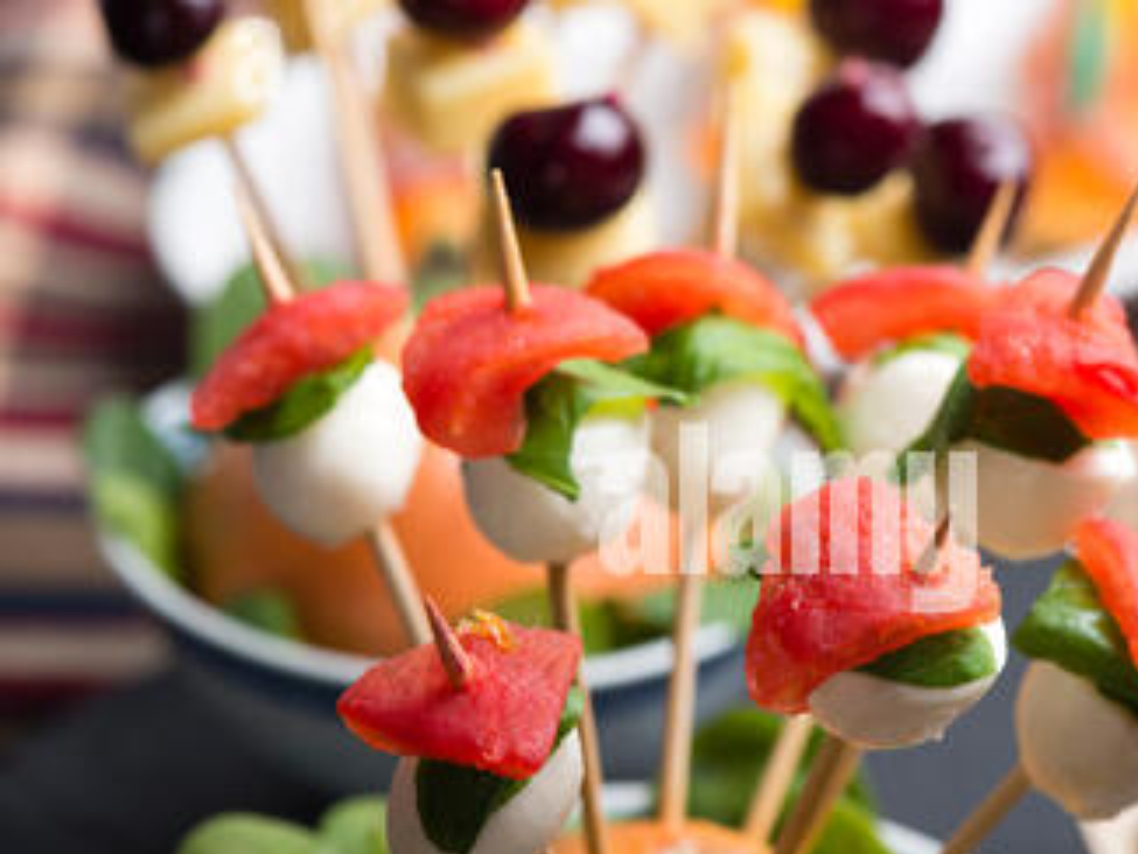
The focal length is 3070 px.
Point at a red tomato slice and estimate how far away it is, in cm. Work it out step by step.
Pixel: (502, 358)
Endpoints: (411, 404), (611, 309)
Span in the image = sqrt((611 - 411)^2 + (404 - 309)^2) = 221 px
True span: about 2.6 cm
Depth = focal length * true span / span in the image = 3070 * 2.6 / 221 = 36.1 cm
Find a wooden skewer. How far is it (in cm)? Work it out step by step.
Pixel: (695, 537)
Endpoints: (667, 824), (730, 96)
Span in the image = sqrt((730 - 667)^2 + (824 - 96)^2) = 731 px
True span: about 10.2 cm
Depth = focal length * true span / span in the image = 3070 * 10.2 / 731 = 42.8 cm
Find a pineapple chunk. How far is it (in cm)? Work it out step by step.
Pixel: (467, 82)
Endpoints: (386, 99), (551, 68)
Span in the image = sqrt((551 - 386)^2 + (99 - 68)^2) = 168 px
True span: about 2.8 cm
Depth = focal length * true span / span in the image = 3070 * 2.8 / 168 = 51.2 cm
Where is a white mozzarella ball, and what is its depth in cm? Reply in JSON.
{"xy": [495, 834], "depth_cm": 34.8}
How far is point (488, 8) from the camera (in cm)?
47.3
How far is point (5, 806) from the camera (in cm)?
57.1
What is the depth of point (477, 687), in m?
0.340
